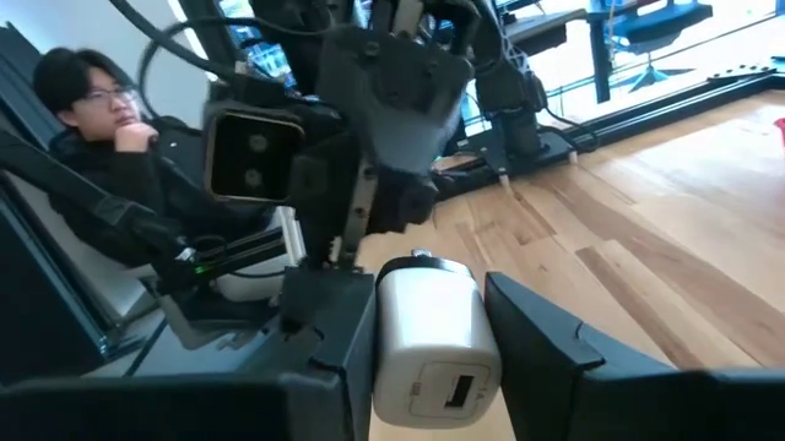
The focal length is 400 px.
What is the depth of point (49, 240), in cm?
217.1
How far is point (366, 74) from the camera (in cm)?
15.6
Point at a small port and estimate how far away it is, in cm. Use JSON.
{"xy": [456, 402], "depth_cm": 9.1}
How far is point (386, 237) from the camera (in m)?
0.582
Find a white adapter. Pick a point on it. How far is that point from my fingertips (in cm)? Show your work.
Where the fingertips would meet: pixel (439, 288), depth ≈ 10.9 cm
White adapter: pixel (439, 360), depth ≈ 8.5 cm
Ahead = object depth − fingertip depth = 8.5 − 10.9 = -2.4 cm
Right of the fingertips ≈ -0.2 cm
Down from the fingertips ≈ 1.2 cm
Straight-line distance = √(ahead² + right² + down²) = √((-2.4)² + (-0.2)² + 1.2²) = 2.7 cm
